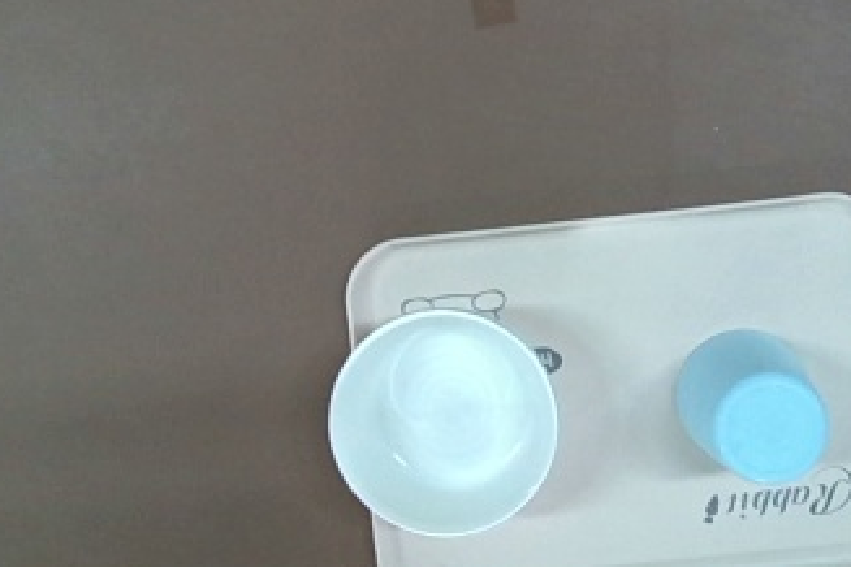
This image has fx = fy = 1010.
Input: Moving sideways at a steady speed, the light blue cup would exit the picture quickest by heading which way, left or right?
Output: Right
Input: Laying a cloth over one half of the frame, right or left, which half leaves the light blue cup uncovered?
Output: Left
